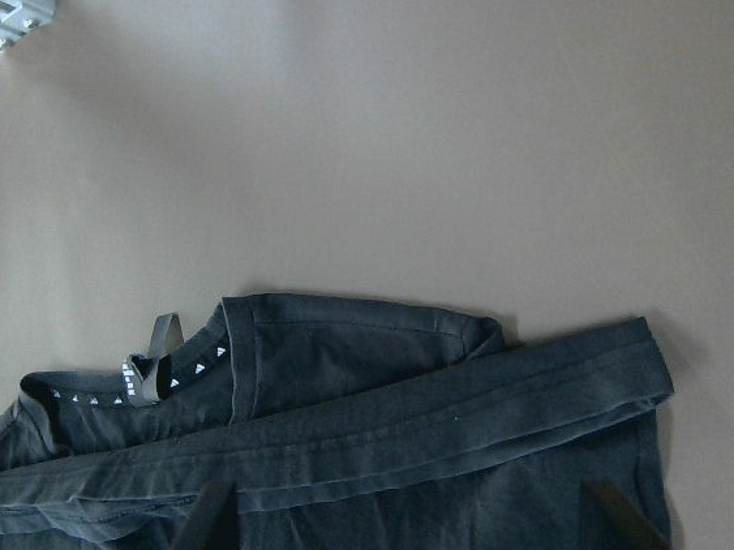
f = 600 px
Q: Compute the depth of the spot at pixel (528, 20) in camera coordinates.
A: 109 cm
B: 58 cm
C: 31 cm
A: C
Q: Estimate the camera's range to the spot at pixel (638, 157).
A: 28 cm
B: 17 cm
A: A
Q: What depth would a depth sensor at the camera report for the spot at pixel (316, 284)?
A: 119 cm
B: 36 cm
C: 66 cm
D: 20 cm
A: B
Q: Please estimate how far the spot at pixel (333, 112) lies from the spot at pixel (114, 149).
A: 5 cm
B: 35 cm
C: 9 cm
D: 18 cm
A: D
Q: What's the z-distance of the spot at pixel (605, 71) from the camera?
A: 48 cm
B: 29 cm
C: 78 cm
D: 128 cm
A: B
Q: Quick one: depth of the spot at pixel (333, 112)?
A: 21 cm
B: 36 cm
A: B
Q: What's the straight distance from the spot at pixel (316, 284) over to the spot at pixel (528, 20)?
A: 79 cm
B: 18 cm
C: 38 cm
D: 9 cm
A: B
